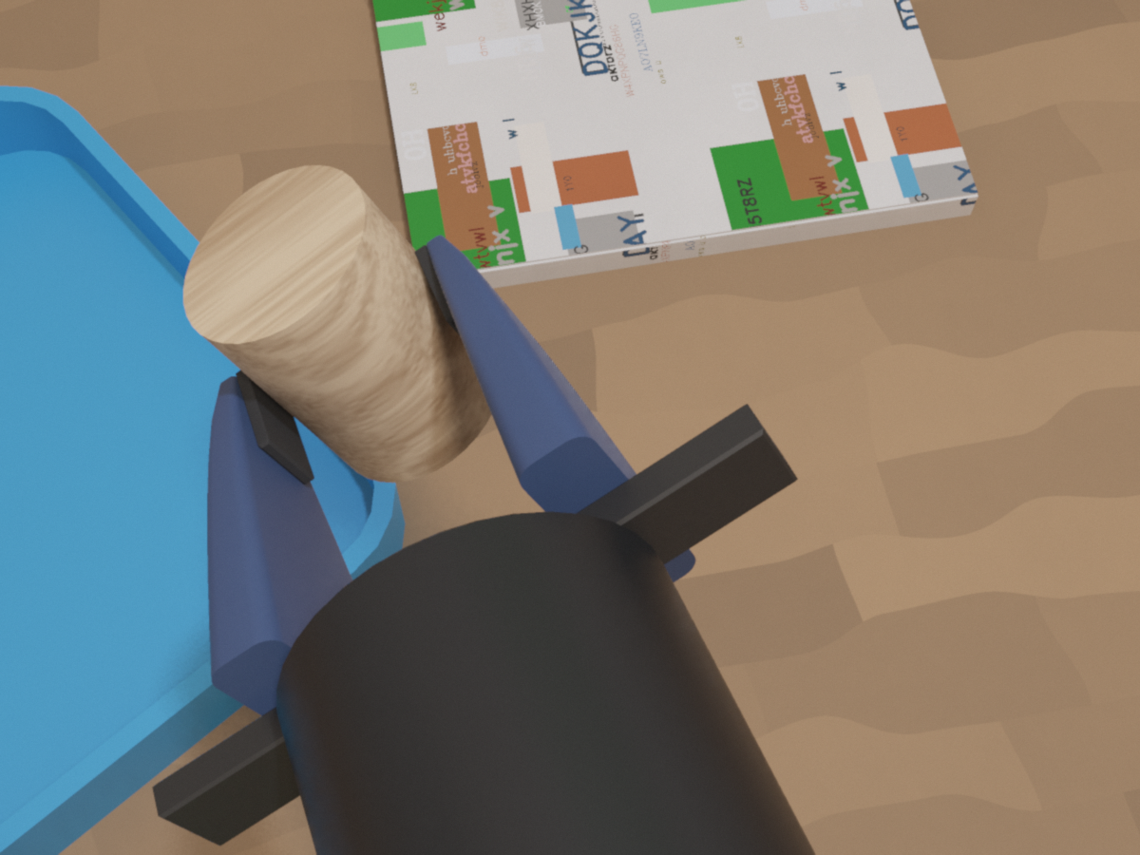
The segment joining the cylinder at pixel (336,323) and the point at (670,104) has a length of 372 mm.
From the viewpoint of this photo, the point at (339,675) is 192 mm away.
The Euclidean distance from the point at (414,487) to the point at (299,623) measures 312 mm.
